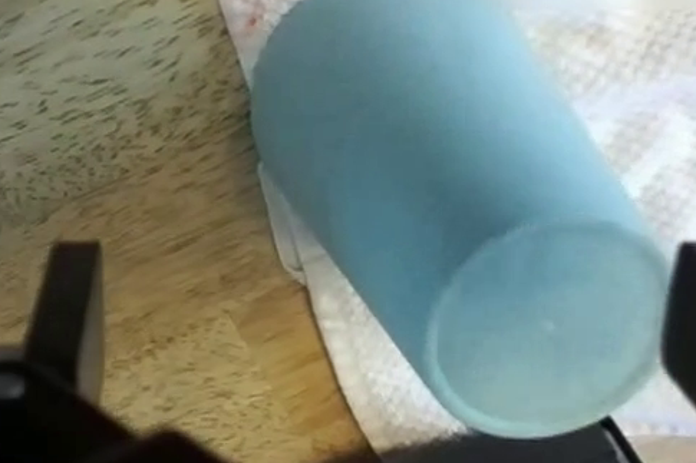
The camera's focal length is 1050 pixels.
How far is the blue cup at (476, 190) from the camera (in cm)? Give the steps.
Real span ≈ 6.4 cm
Edge pixels: (352, 284), (576, 116)
Span in pixels = √((576 − 352)² + (284 − 116)²) = 280 px
Distance = focal length × real span / span in pixels = 1050 × 6.4 / 280 = 24.0 cm
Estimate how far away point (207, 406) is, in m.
0.386
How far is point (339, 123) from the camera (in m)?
0.264
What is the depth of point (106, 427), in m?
0.107
